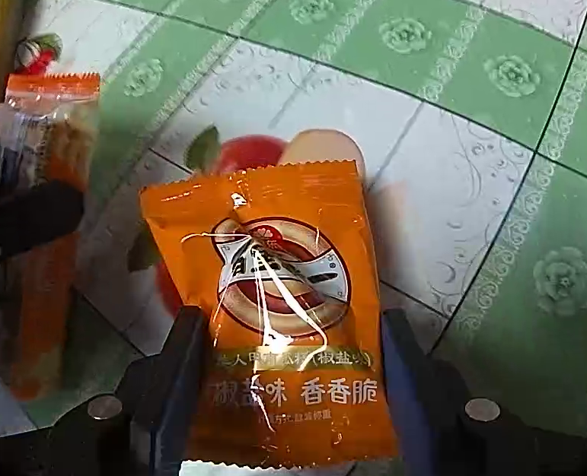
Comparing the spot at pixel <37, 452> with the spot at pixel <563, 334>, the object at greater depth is the spot at pixel <563, 334>.
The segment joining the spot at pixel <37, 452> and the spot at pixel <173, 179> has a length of 13.5 cm.
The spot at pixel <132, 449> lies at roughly 7.1 cm from the camera.
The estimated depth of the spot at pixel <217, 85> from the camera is 19.9 cm.
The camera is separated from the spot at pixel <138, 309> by 17.1 cm.
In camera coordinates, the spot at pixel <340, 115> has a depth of 17.7 cm.
